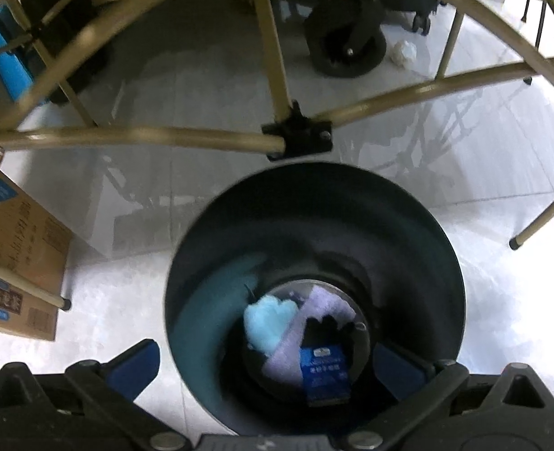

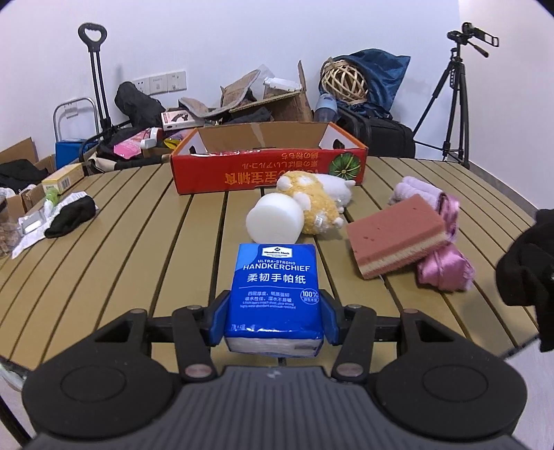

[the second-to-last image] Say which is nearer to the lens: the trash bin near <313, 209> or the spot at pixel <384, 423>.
the spot at pixel <384, 423>
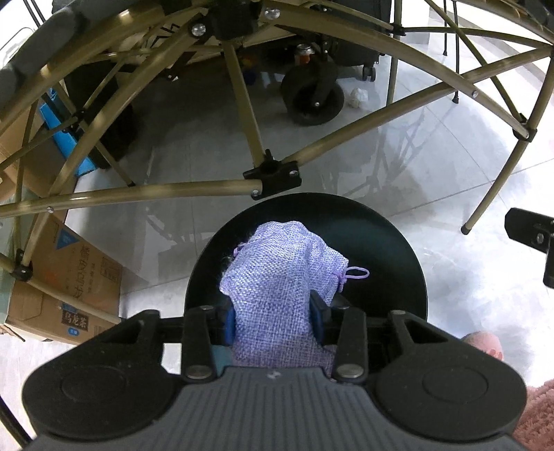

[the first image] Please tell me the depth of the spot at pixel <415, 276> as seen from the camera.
28.7 centimeters
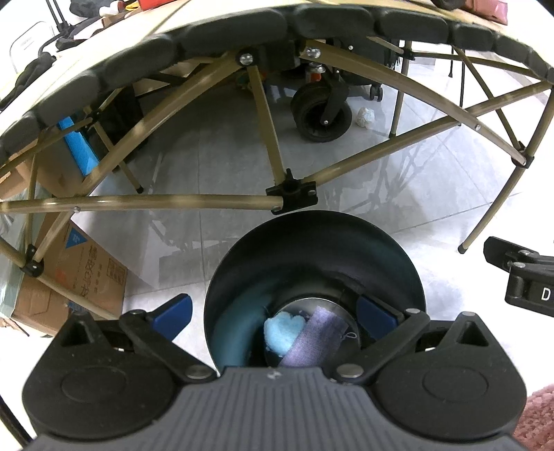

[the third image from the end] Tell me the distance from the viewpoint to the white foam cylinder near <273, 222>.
27.7 centimeters
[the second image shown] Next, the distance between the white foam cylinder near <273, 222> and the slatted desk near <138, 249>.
18.2 centimeters
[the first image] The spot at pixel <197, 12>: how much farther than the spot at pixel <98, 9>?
38.6 centimeters
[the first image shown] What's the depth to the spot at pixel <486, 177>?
58.3 centimeters
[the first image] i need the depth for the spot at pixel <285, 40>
79.3 centimeters
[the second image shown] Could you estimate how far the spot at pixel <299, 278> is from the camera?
15.0 centimeters
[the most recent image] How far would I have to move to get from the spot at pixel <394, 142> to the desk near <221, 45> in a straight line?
21.5 centimeters
